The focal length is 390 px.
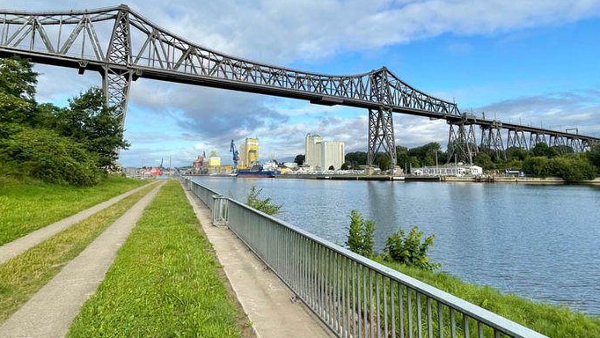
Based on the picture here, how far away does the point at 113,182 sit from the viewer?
35.4 meters

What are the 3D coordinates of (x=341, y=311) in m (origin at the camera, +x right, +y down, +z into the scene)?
(0.44, 1.48, 4.12)

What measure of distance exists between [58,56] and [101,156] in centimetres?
1731

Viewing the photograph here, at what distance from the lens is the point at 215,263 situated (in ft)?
23.8

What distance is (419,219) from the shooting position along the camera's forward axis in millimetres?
22063

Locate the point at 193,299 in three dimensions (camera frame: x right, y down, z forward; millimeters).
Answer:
(-1323, 1627, 4925)

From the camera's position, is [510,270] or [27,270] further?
[510,270]

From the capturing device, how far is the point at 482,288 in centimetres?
798

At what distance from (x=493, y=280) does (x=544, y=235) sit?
28.9 ft

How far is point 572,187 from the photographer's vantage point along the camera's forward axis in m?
63.9

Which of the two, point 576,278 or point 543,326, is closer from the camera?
point 543,326

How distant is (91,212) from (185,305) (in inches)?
494

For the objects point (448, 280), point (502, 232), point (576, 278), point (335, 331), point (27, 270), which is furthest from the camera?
point (502, 232)

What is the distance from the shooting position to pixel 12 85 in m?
20.4

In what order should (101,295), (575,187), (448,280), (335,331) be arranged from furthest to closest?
(575,187) > (448,280) > (101,295) > (335,331)

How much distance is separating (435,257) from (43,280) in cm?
1059

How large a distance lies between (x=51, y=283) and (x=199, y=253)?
8.37 feet

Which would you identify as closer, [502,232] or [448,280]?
[448,280]

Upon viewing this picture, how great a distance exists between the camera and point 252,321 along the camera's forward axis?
14.5 ft

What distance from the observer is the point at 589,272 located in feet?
35.8

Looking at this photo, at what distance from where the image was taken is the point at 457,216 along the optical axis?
23.8 meters

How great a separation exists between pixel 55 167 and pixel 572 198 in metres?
45.1

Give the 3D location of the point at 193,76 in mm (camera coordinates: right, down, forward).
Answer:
(-15957, -13881, 57930)
